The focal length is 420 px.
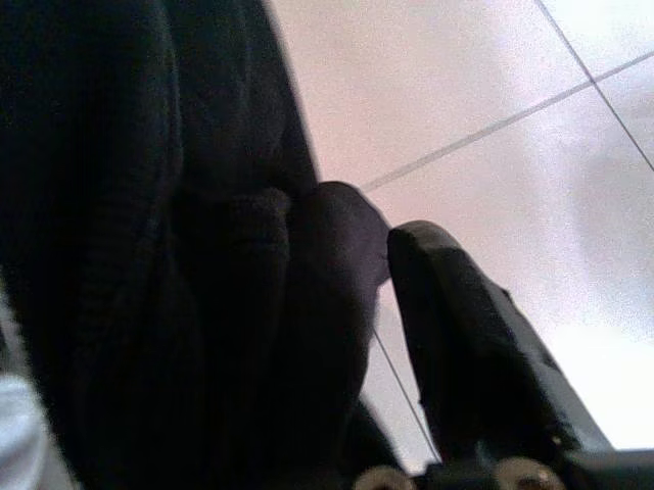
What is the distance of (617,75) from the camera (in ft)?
2.22

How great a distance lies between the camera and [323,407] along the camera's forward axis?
71mm

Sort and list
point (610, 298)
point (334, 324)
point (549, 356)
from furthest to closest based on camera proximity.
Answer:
1. point (610, 298)
2. point (334, 324)
3. point (549, 356)

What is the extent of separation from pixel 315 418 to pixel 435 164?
0.67m

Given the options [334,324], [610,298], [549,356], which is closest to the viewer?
[549,356]

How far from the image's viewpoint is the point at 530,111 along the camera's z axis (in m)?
0.69

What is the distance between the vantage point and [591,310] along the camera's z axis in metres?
0.63

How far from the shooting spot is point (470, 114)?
698 mm

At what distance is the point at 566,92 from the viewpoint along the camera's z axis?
0.69m

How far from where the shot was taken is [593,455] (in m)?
0.04

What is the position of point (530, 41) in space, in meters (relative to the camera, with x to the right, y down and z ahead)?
(0.360, -0.358, 0.706)

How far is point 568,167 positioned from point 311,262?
0.71 metres

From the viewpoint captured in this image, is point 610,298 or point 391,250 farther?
point 610,298

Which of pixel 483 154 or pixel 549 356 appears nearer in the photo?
pixel 549 356

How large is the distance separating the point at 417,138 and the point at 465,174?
0.10 m

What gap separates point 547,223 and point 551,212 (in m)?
0.02

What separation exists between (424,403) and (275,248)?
4.3 centimetres

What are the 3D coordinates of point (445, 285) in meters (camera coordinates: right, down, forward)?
(0.020, 0.007, 0.068)

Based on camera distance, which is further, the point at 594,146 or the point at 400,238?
the point at 594,146

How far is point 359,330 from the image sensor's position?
0.09 metres

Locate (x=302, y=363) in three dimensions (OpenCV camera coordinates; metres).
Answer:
(-0.005, 0.023, 0.075)

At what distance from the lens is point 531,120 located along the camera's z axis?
2.242 feet

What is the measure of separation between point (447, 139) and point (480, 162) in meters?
0.07
